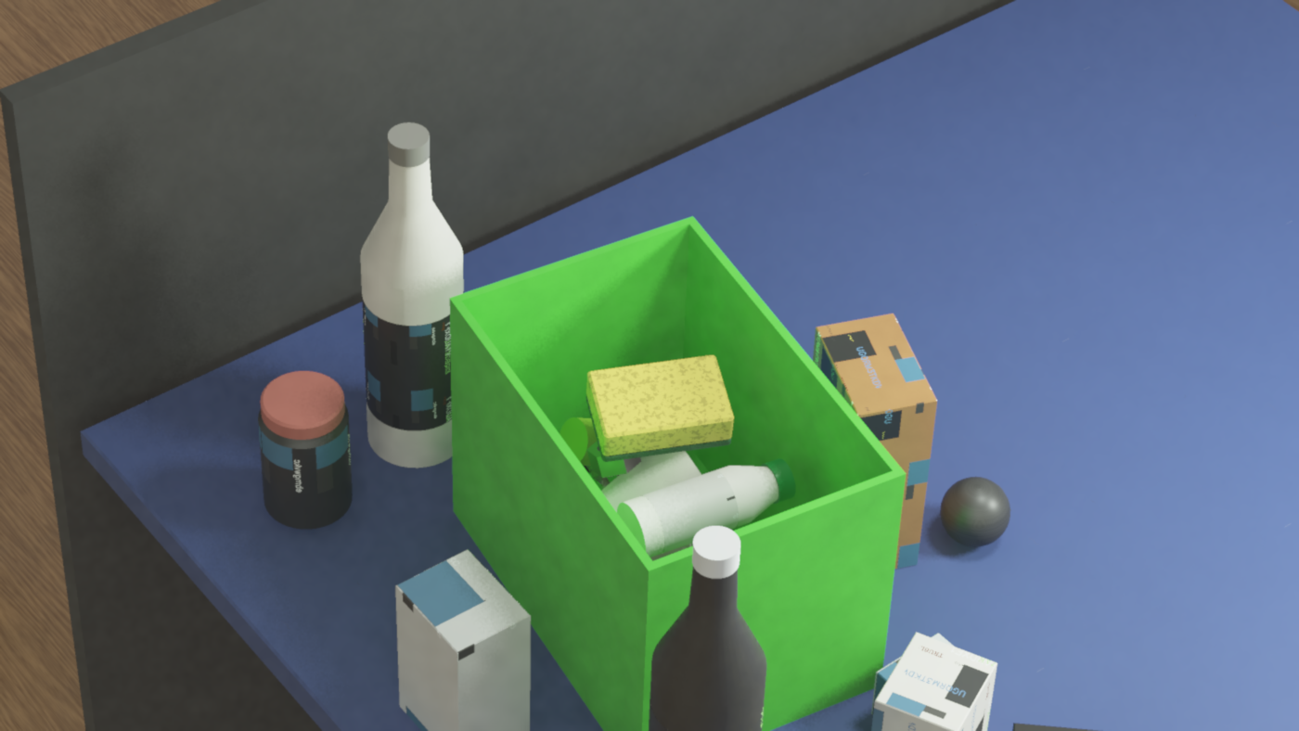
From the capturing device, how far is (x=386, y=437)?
2555 millimetres

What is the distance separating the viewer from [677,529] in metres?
2.333

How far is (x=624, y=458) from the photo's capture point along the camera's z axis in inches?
93.58

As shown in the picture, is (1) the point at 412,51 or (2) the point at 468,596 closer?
(2) the point at 468,596

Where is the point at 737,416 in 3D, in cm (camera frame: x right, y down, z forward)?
(6.6, 3.8, 248.6)

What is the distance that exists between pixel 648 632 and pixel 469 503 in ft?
0.982

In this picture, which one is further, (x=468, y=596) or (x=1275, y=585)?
(x=1275, y=585)

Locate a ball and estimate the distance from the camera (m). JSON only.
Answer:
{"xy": [975, 511], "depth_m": 2.489}

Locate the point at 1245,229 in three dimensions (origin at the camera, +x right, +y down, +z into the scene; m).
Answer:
(0.503, -0.115, 2.803)

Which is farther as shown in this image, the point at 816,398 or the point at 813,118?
the point at 813,118

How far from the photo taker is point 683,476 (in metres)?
2.384

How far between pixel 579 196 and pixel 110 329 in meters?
0.459

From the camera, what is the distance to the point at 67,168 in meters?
2.451

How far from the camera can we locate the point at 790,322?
270.2 cm

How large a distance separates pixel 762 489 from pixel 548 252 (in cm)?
46.3

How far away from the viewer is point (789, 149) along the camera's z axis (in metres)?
2.862

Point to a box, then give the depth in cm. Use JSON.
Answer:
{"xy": [462, 650], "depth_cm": 226.3}

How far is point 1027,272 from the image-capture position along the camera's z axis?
275.5cm

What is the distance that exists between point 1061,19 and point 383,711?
1.008m
